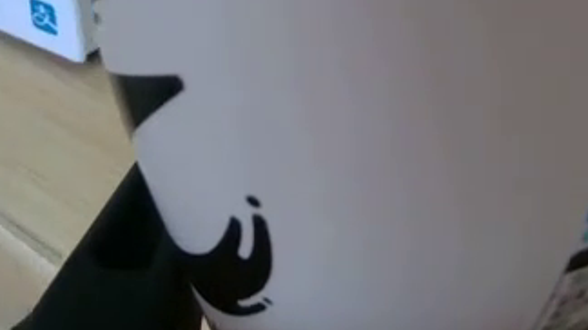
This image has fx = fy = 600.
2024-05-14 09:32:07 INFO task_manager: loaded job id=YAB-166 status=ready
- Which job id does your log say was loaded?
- The log says job YAB-166 was loaded.
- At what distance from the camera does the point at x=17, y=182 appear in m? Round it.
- 0.27 m
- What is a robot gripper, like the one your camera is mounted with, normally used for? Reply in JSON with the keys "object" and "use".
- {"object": "robot gripper", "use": "grasping and holding objects"}
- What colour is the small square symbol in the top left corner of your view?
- The small square symbol is blue.
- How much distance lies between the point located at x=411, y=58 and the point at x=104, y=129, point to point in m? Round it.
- 0.26 m
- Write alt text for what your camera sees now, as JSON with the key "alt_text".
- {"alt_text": "Close-up of a pale, smooth object with black printed shapes, above a light wood-look surface."}
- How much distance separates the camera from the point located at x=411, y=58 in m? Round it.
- 0.05 m
